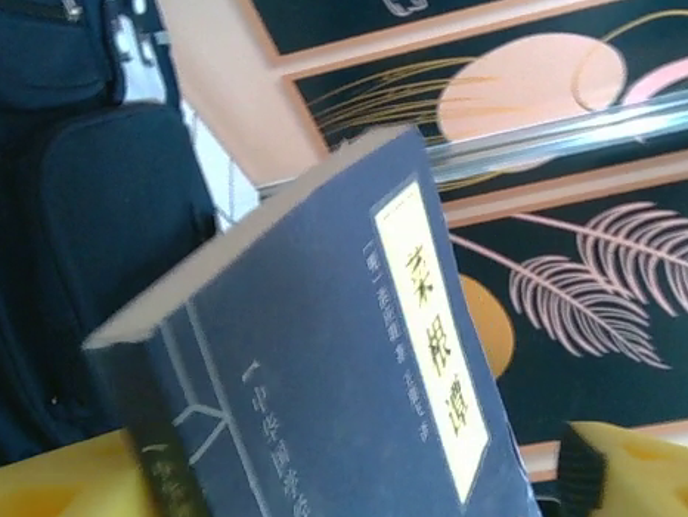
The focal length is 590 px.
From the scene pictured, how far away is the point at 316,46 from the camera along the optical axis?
65.0 cm

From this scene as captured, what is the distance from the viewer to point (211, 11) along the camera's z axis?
58.7 centimetres

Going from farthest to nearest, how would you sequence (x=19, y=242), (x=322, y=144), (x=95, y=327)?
1. (x=322, y=144)
2. (x=95, y=327)
3. (x=19, y=242)

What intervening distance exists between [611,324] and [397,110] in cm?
39.6

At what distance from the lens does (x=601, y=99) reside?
79.3 cm

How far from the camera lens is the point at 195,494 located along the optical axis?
0.260ft

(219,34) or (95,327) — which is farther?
(219,34)

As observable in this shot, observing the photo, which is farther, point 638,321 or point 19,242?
point 638,321

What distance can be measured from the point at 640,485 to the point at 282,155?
2.606 feet

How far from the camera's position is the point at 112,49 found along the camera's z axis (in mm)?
349

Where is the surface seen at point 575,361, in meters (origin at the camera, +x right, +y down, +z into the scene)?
(0.297, 0.132, 0.741)

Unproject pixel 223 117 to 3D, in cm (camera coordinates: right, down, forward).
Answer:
(-15.0, -17.7, 73.2)

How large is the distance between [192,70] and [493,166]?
450 millimetres

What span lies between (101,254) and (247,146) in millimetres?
526

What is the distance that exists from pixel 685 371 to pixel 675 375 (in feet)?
0.04

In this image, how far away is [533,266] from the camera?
2.618 feet

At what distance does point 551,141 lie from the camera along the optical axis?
0.84 metres

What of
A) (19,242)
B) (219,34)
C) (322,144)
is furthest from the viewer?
(322,144)

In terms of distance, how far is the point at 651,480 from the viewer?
71 millimetres

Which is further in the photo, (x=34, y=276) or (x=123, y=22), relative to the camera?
(x=123, y=22)

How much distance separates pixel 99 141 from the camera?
0.31m

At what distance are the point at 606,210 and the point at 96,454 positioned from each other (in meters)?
0.83

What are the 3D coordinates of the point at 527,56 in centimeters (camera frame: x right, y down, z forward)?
(22.6, -24.8, 69.9)
